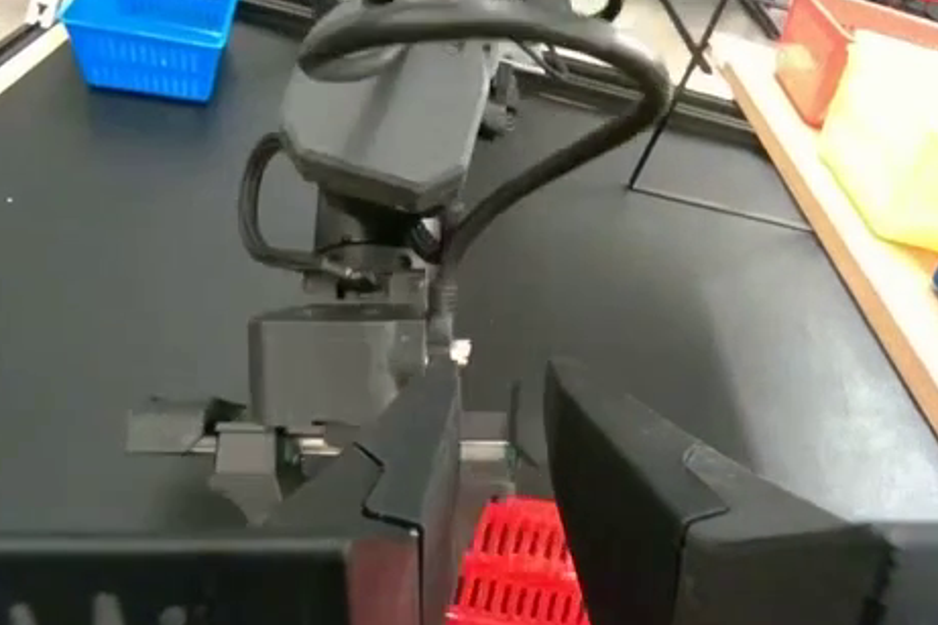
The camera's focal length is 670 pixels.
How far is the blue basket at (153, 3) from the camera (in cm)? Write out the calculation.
Actual span ≈ 13.7 cm
Edges: (65, 7), (224, 43)
Span in the image = √((224 − 65)² + (43 − 7)²) = 163 px
Distance = focal length × actual span / span in the image = 670 × 13.7 / 163 = 56.3 cm
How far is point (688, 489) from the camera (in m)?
0.066
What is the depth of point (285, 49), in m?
0.633
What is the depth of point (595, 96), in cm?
70.6
